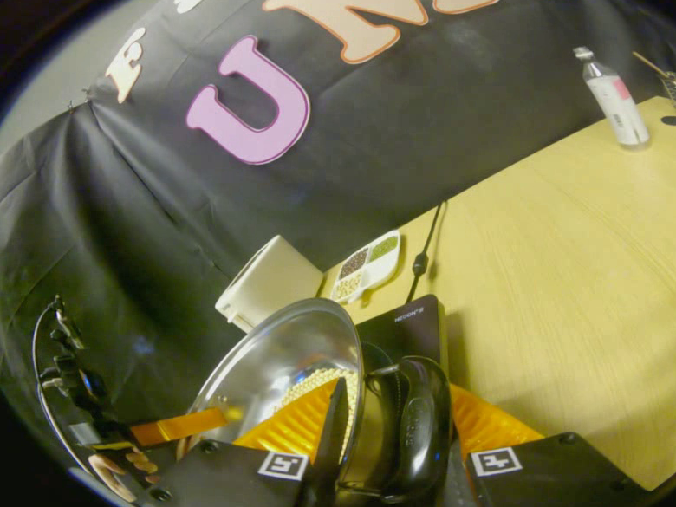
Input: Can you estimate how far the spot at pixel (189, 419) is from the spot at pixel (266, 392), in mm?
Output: 104 mm
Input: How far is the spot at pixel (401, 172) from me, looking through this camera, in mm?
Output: 510 mm
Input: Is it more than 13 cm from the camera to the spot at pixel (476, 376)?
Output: yes
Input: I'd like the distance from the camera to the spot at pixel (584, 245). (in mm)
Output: 203 mm
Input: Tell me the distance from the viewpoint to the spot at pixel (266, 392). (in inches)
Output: 10.9 in
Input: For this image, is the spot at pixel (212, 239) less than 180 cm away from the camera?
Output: yes
